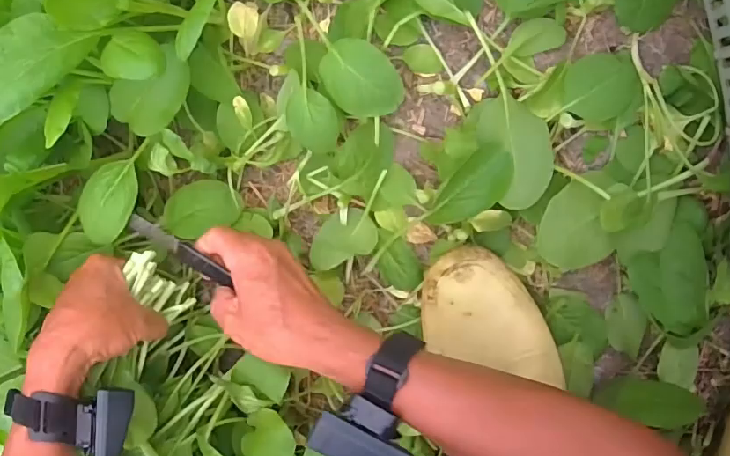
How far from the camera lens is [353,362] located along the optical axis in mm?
344

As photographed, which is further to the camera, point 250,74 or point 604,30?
point 250,74

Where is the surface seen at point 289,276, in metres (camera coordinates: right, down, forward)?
(-0.055, 0.035, 0.389)

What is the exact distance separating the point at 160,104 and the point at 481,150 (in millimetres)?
250

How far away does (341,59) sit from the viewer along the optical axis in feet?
1.270

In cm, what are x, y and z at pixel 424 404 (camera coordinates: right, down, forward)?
(4.0, 11.1, 33.0)

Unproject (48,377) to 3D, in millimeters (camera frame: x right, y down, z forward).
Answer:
(-219, 101, 318)

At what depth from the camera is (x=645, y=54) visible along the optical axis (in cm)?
35.1

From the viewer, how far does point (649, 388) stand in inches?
14.92

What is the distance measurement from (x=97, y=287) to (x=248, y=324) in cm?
12.4

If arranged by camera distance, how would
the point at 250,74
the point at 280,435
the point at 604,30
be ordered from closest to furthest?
the point at 604,30
the point at 280,435
the point at 250,74

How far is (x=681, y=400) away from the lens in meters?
0.343

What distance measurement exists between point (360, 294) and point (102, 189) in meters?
0.244

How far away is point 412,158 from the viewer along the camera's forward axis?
434 millimetres

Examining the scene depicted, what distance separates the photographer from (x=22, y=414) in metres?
0.304

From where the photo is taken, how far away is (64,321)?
0.348m

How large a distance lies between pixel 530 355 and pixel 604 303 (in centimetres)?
8.4

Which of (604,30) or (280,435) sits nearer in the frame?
(604,30)

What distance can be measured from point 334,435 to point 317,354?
5.6 centimetres

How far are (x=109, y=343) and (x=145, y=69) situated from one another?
0.667 ft

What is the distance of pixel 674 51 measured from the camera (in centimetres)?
34.4

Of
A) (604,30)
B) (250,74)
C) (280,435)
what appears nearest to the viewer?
(604,30)
